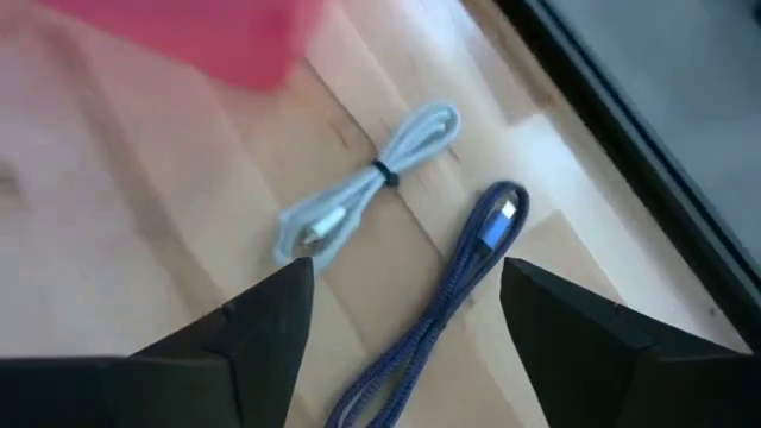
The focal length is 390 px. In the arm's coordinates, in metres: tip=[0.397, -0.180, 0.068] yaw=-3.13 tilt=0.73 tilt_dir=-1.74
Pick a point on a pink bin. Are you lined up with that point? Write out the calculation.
Pink bin: at (239, 37)
Spot straight below the gripper: (375, 305)
Offset right in the picture ≈ -0.076 m
Offset up in the picture ≈ 0.137 m
Picture right, in the arm's axes = (cos(yaw), sin(yaw)) = (cos(-3.13), sin(-3.13)) = (-1.000, -0.012)
Picture up, in the arm's axes = (-sin(yaw), cos(yaw)) = (0.012, -1.000)
Move = offset right × picture right + offset up × picture up = -0.076 × (-1.000, -0.012) + 0.137 × (0.012, -1.000) = (0.078, -0.136) m
New position = tip + move = (0.397, -0.180) + (0.078, -0.136) = (0.475, -0.316) m
Distance to move = √(0.078² + (-0.136)²) = 0.157 m
Lined up (within 0.02 m)? 0.157 ≥ 0.02, so no
